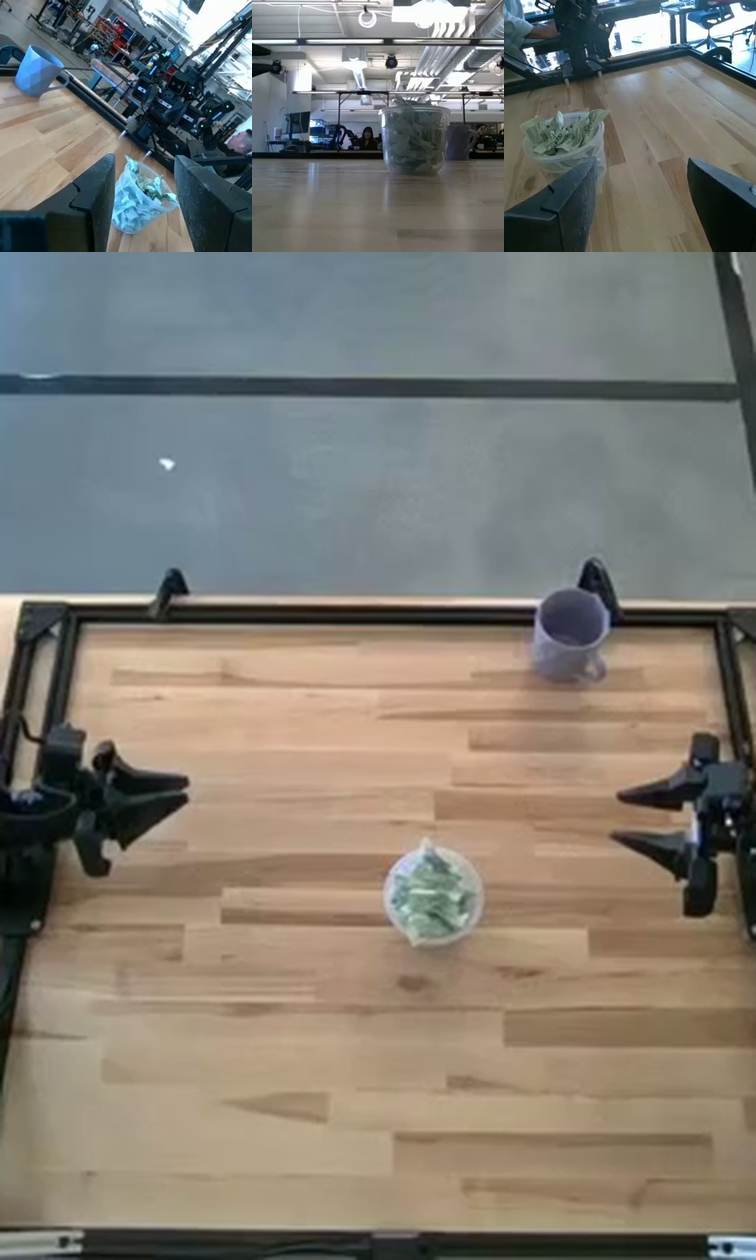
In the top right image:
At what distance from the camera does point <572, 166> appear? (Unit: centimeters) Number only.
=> 26.7
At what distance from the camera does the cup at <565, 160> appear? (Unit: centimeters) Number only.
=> 25.8
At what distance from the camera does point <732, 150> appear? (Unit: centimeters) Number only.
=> 34.8
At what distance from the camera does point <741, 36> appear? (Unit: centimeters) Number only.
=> 315.8
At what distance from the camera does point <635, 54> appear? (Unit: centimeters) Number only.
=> 77.7
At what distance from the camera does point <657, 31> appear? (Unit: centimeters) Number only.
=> 278.9
